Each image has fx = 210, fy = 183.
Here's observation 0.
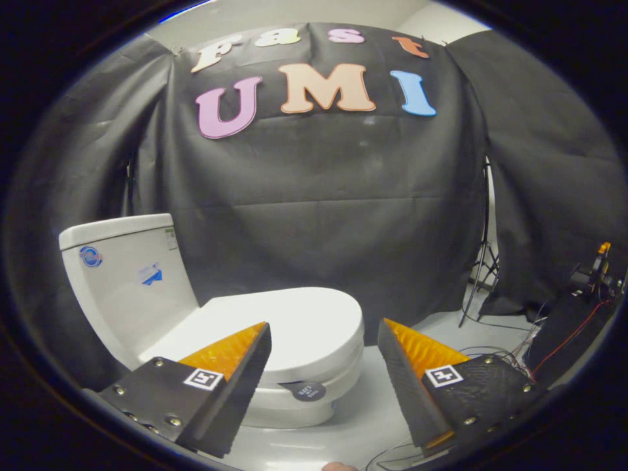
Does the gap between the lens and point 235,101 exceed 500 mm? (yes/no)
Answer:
yes
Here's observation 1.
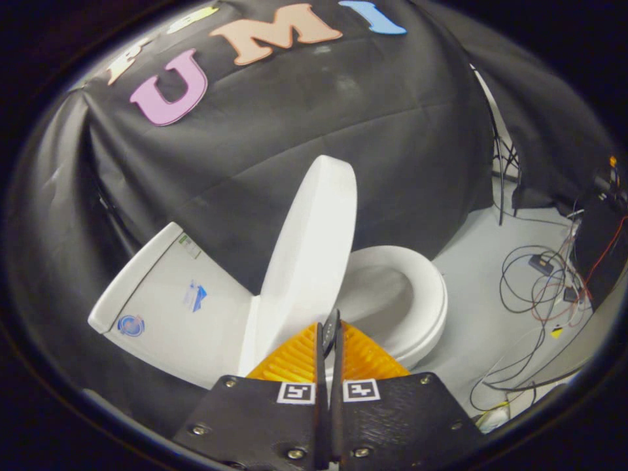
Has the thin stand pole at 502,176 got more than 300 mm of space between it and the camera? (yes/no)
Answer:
yes
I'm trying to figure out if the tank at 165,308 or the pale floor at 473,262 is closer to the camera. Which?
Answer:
the tank
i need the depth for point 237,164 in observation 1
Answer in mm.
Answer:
635 mm
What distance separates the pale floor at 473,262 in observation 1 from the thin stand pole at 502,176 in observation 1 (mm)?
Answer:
572 mm
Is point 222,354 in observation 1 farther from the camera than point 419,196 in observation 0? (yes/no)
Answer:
no
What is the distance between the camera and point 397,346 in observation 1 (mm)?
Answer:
280 mm
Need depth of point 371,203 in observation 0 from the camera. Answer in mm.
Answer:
763 mm
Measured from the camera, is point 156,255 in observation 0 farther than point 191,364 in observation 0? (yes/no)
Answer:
yes
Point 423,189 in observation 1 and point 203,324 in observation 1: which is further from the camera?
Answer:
point 423,189 in observation 1
